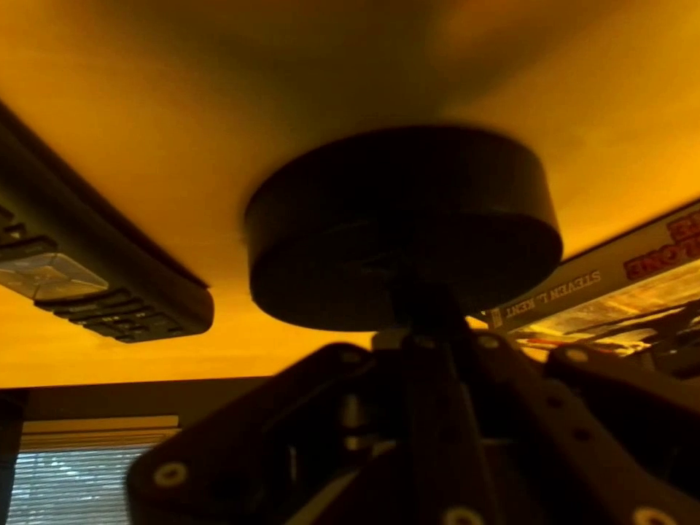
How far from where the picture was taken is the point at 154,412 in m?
2.183

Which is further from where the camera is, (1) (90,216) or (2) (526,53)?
(1) (90,216)

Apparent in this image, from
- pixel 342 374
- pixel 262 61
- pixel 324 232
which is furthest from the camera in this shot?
pixel 324 232

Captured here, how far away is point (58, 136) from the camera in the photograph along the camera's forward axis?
151 mm

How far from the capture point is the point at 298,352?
400mm

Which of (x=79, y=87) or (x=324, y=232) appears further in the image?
(x=324, y=232)

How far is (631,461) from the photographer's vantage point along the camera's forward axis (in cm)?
8.2

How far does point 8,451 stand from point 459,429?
204.9cm

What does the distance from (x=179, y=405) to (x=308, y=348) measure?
1994 millimetres

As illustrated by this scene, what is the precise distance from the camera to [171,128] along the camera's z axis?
0.503 ft

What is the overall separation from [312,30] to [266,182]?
0.212 feet

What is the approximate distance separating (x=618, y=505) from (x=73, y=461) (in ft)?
8.109

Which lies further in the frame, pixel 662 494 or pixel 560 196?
pixel 560 196

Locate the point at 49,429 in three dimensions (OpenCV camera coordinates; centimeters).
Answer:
(-124.3, 68.9, 215.1)

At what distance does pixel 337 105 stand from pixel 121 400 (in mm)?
2355

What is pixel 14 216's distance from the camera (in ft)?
0.468

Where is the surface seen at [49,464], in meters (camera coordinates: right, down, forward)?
(-1.215, 0.820, 2.107)

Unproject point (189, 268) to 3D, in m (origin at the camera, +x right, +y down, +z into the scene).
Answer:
(-0.074, 0.003, 0.244)

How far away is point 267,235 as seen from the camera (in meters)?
0.177

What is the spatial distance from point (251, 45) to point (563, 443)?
109 mm

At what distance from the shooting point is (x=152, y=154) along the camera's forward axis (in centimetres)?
16.4

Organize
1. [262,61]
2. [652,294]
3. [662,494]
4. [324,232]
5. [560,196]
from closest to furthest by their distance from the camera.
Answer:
[662,494] < [262,61] < [324,232] < [560,196] < [652,294]

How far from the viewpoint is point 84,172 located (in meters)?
0.169
